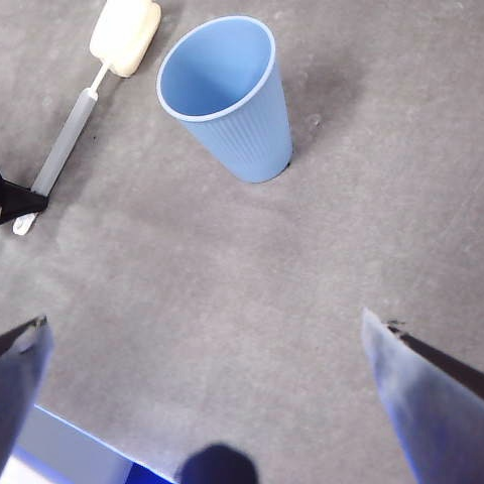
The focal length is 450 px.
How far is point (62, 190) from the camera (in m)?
0.464
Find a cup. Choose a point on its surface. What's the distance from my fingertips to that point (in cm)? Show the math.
Where the fingertips would meet: pixel (211, 328), depth ≈ 13.4 cm
Cup: pixel (218, 81), depth ≈ 35.2 cm
Forward = object depth − fingertip depth = 35.2 − 13.4 = 21.8 cm
Right of the fingertips ≈ 0.5 cm
Down from the fingertips ≈ -14.9 cm
Total distance = √(forward² + right² + down²) = √(21.8² + 0.5² + (-14.9)²) = 26.4 cm
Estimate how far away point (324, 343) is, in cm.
31.3
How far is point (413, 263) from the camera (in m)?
0.310
